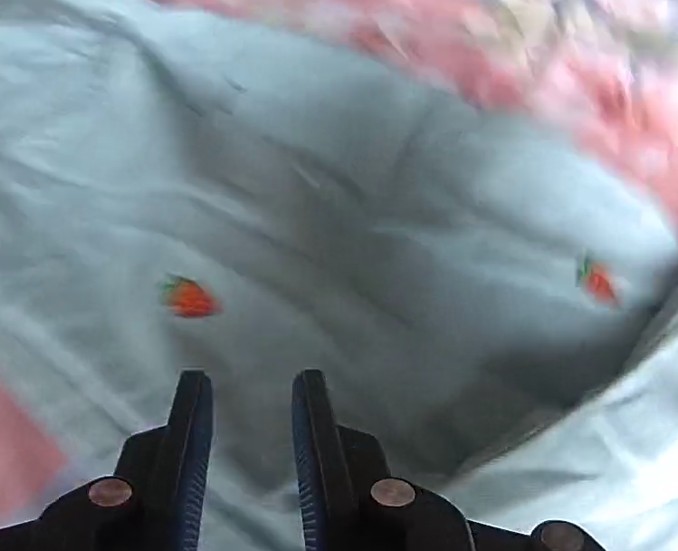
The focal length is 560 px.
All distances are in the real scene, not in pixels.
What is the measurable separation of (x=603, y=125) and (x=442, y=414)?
176mm

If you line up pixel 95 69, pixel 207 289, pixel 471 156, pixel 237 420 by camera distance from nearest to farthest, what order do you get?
pixel 237 420, pixel 207 289, pixel 471 156, pixel 95 69

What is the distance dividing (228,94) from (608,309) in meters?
0.192

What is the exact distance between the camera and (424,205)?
0.713ft

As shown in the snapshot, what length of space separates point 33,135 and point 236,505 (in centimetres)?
19.8

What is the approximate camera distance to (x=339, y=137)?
0.238 m

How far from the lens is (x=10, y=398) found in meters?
0.167

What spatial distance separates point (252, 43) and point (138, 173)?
0.086m

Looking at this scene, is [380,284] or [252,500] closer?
[252,500]

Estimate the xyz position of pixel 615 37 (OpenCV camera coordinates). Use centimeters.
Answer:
(17.9, -14.4, 29.7)

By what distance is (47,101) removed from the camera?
24.8 centimetres

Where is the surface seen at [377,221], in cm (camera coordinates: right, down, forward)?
(1.5, -2.0, 21.3)

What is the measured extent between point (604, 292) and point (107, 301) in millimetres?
187

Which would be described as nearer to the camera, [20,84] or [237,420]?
[237,420]

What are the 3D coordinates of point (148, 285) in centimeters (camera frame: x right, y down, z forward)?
(-7.0, 0.4, 19.7)

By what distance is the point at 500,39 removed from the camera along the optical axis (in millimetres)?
298

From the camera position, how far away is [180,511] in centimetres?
7.3

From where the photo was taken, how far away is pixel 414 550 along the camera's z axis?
65 mm

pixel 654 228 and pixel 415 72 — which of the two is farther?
pixel 415 72

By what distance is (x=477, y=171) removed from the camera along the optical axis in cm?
22.5

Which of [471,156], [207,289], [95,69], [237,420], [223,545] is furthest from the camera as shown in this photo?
[95,69]

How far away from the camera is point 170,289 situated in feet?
0.644

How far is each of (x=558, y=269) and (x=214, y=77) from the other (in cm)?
18.2
